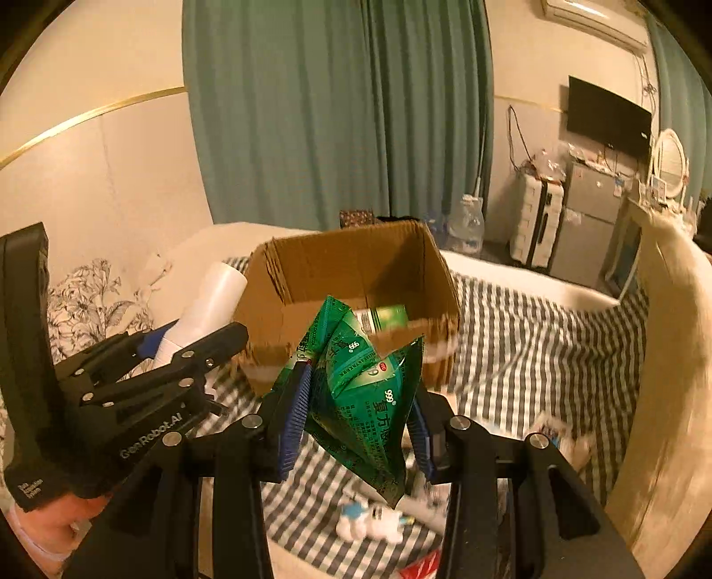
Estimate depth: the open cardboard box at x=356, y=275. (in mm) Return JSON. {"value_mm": 492}
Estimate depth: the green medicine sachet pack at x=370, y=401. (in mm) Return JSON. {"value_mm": 93}
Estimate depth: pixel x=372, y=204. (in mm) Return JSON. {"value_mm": 2257}
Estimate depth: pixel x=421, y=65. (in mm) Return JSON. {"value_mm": 1468}
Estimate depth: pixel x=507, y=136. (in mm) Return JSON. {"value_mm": 1479}
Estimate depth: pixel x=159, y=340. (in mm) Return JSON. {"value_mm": 149}
